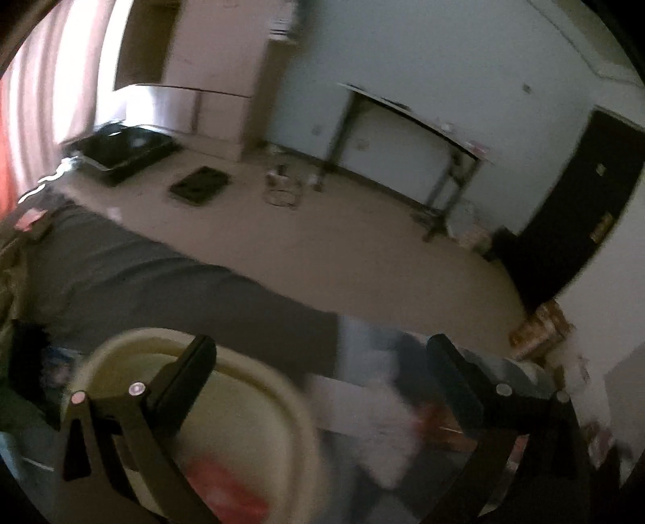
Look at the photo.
In the depth comparison of the spot at 308,401 and the spot at 271,153, the closer one is the spot at 308,401.
The depth of the spot at 217,136 is 1.43 m.
In camera coordinates, the spot at 316,375 has a depth of 0.30 m.
The camera is separated from the spot at 412,344 by 0.37 m.
The distance from the spot at 271,153 to the spot at 221,187 is 0.72 m.
From the lens, the spot at 221,187 is about 1.30 m away.
The z-distance from the camera to the spot at 350,206 is 1.68 m.
